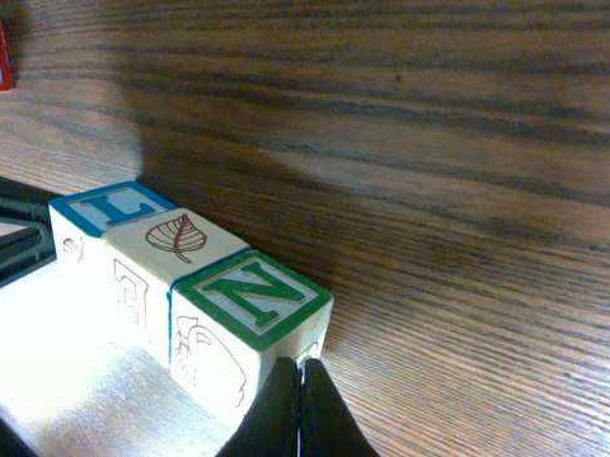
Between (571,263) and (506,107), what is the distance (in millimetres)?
32

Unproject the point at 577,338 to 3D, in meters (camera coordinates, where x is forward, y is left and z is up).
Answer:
(0.082, -0.054, -0.022)

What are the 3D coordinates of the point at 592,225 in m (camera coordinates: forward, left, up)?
(0.075, -0.052, 0.001)

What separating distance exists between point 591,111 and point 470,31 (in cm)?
2.5

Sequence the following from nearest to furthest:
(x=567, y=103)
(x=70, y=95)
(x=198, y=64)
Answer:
(x=567, y=103), (x=198, y=64), (x=70, y=95)

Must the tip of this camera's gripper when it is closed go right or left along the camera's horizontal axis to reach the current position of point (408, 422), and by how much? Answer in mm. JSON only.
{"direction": "right", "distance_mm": 30}

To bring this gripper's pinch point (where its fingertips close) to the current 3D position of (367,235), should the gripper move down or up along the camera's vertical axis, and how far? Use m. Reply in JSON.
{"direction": "up", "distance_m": 0.033}

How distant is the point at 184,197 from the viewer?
13.6 centimetres

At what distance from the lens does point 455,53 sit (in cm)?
7.9

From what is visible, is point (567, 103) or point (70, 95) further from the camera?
point (70, 95)

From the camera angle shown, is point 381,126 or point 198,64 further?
point 198,64

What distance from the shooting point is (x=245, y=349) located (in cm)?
8.6

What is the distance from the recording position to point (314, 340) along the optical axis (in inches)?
4.10

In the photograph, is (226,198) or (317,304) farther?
(226,198)

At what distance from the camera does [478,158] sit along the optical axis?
0.082m

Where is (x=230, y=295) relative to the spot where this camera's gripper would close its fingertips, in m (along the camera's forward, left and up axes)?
(0.004, 0.016, 0.019)

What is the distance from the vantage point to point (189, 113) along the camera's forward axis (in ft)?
0.405

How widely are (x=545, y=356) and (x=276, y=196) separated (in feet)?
0.242

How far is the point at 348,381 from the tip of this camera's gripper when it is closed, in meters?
0.031

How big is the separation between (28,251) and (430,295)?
4.95 inches

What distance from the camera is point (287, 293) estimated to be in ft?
0.338

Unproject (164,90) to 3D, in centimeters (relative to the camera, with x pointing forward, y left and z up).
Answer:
(12.7, 4.4, 4.3)

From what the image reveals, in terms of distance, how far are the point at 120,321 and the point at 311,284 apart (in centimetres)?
5.9

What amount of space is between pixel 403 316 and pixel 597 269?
0.138 feet

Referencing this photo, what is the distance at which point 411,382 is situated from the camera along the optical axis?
0.107 m

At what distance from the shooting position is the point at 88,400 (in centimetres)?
24.5

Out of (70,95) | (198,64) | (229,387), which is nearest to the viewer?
(229,387)
